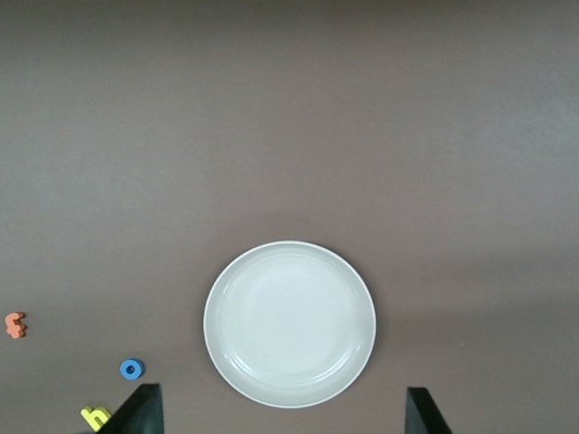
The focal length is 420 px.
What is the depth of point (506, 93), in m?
0.475
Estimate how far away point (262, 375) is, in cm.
50.0
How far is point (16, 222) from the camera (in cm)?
48.7
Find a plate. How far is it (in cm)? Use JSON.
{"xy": [289, 321], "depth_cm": 49.6}
